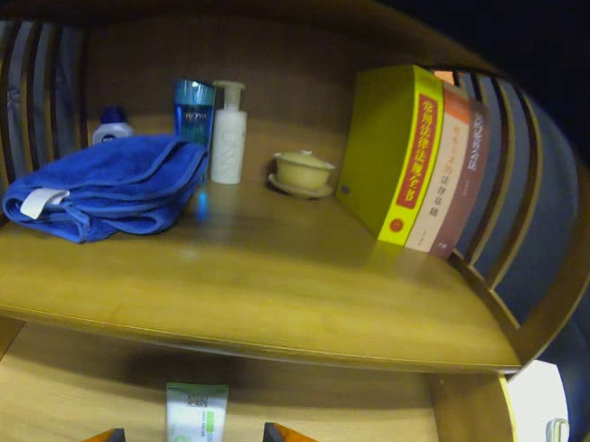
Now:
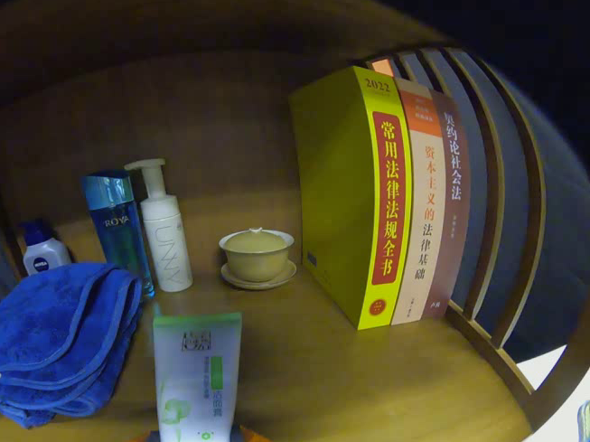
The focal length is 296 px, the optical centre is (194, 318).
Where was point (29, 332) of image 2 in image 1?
[114, 161]
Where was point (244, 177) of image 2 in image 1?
[304, 117]
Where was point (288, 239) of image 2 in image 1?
[331, 166]
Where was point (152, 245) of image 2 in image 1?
[216, 143]
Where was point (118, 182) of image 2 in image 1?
[205, 89]
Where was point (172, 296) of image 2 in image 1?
[219, 186]
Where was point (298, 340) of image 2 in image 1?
[329, 230]
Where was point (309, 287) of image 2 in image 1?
[339, 209]
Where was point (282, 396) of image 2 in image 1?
[317, 253]
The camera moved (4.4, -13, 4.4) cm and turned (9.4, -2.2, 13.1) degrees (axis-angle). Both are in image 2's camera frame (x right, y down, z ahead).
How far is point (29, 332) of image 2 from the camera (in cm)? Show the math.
Match in image 1: (114, 161)
Lens distortion: too large to triangulate
Estimated depth ≈ 24.3 cm
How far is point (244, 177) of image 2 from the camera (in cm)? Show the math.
Match in image 1: (304, 117)
Lens distortion: too large to triangulate
Estimated depth ≈ 36.4 cm
